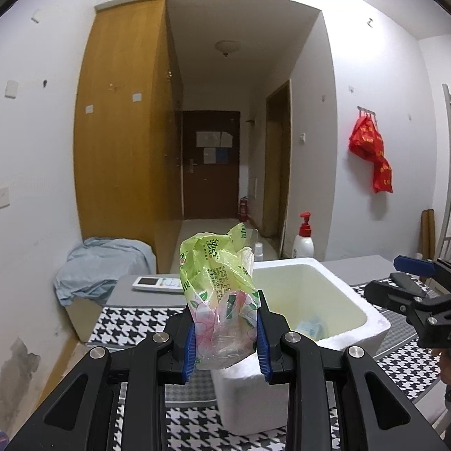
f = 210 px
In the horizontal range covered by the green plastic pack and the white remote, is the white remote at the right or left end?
left
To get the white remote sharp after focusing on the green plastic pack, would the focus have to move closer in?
no
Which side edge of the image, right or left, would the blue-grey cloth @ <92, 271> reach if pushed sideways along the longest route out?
right
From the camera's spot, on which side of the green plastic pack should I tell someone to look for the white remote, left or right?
left
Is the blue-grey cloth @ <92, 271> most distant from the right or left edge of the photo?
right
